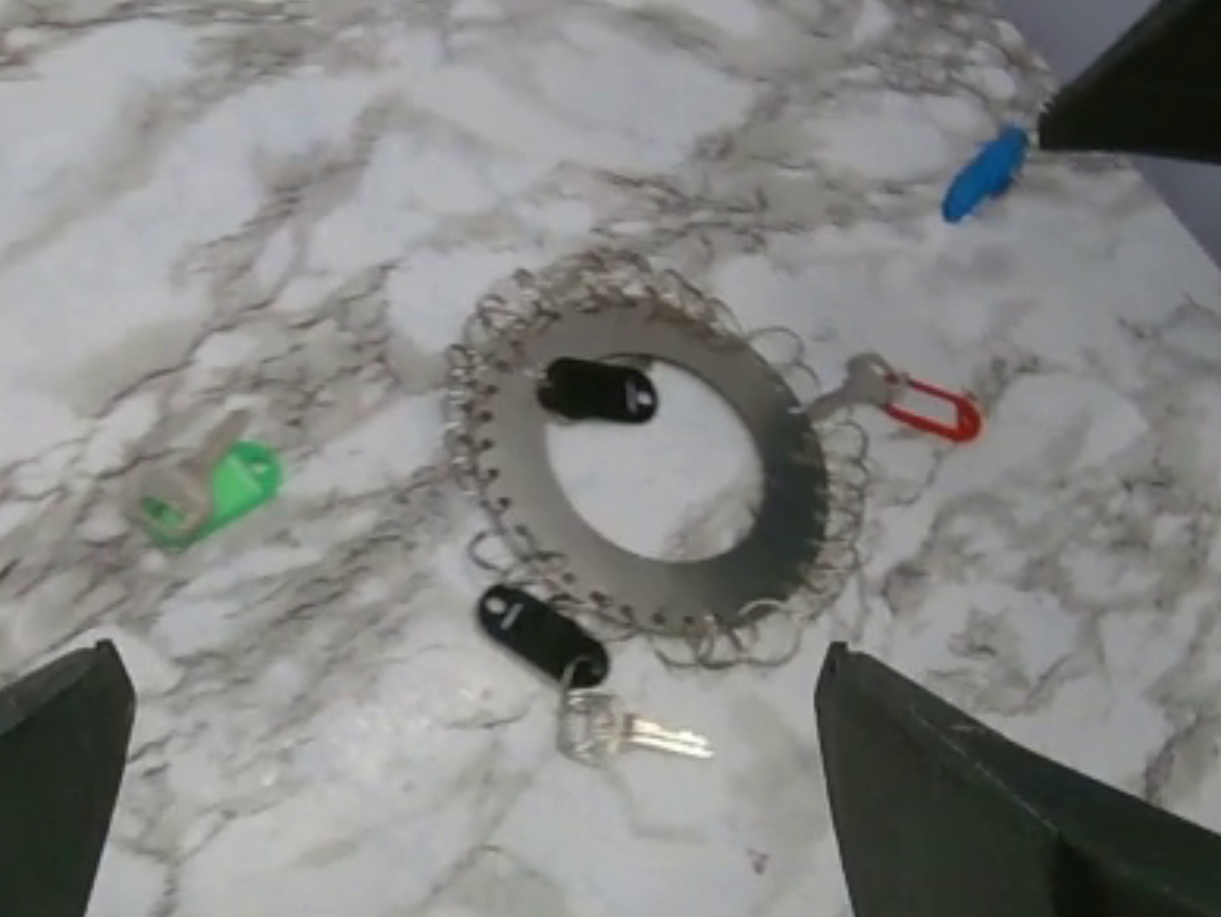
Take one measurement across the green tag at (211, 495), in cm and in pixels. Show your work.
True size ≈ 4.9 cm
Edges: (148, 534), (277, 457)
Apparent size = √((277 − 148)² + (534 − 457)²) = 150 px
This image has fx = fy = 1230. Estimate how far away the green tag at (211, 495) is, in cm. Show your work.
Depth = focal length × true size / apparent size = 1230 × 4.9 / 150 = 40.2 cm
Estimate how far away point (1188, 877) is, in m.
0.080
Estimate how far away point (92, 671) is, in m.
0.140
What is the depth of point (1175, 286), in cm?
59.5
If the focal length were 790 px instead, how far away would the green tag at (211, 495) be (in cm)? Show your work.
Depth = focal length × true size / apparent size = 790 × 4.9 / 150 = 25.8 cm
